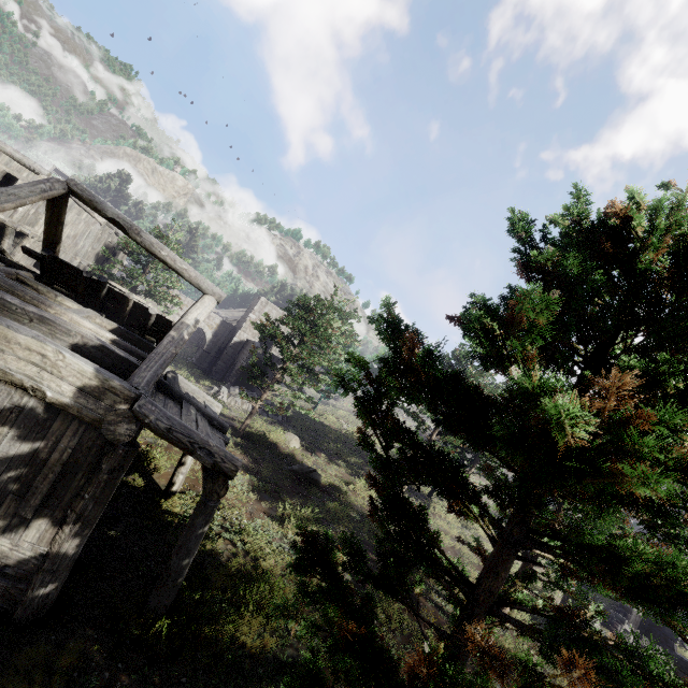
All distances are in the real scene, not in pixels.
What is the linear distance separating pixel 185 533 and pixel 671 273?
8815 mm

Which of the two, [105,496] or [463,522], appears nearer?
[105,496]

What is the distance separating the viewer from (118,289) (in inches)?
479

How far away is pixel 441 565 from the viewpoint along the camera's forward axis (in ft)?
14.1

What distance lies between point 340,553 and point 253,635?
12.9 ft

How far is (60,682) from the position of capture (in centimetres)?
498

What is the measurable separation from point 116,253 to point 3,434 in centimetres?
2443

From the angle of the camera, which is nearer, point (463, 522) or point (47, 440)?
point (47, 440)

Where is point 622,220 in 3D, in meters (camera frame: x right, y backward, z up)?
(3.31, -4.08, 1.46)

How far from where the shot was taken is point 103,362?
8.00m

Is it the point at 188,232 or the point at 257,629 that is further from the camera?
the point at 188,232

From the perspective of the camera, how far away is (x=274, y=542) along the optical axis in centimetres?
1130

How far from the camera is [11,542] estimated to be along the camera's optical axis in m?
5.66

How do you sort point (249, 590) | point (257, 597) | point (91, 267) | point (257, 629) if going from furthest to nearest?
point (91, 267), point (249, 590), point (257, 597), point (257, 629)

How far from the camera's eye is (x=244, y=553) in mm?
10211

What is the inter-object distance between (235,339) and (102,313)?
22.5m

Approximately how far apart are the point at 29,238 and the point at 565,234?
24.8 metres

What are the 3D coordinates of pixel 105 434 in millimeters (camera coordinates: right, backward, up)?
(-4194, -6059, -1600)

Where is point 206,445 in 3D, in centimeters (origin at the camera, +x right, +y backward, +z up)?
(-275, -690, -204)

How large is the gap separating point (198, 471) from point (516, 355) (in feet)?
44.2

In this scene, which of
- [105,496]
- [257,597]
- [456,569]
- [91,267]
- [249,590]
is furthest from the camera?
[91,267]

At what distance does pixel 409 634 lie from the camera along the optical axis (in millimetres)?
10508

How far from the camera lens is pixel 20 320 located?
24.0 feet
